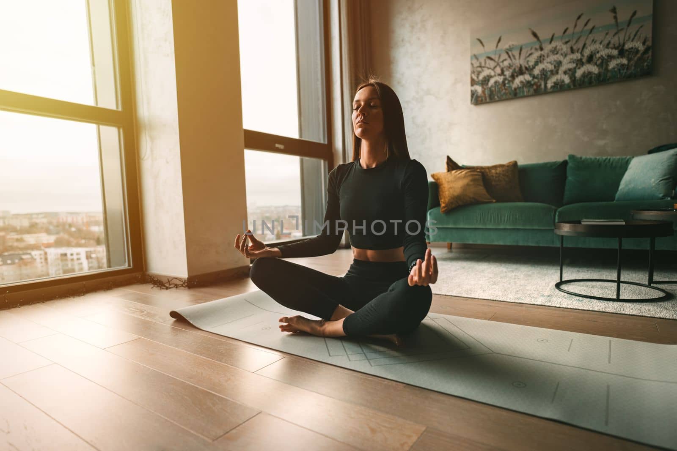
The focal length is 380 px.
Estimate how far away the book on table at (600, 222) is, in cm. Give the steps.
Edges: (580, 221), (625, 221)
True size: about 22.8 cm
Apparent size = 625 - 580 = 45 px
Distance from the camera = focal length * true size / apparent size = 380 * 22.8 / 45 = 192.5 cm
